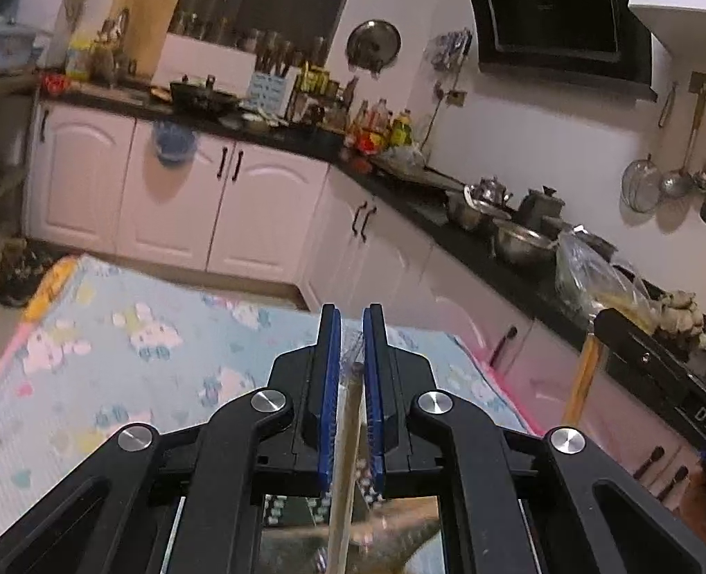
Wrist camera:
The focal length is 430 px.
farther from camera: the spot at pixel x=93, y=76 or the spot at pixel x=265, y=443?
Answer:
the spot at pixel x=93, y=76
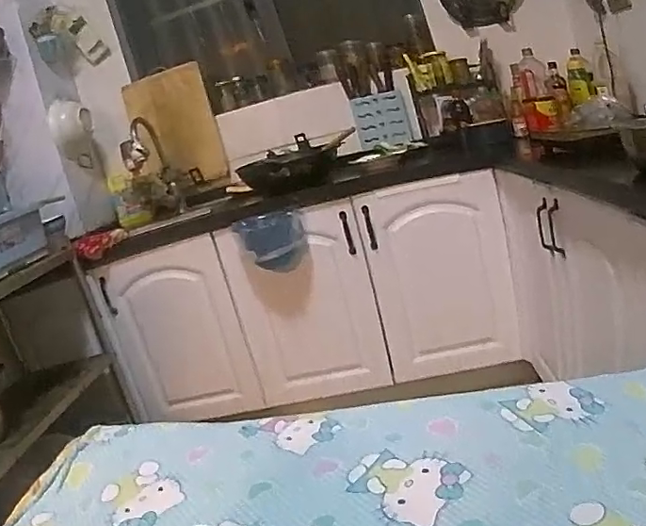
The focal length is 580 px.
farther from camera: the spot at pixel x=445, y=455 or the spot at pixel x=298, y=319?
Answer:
the spot at pixel x=298, y=319
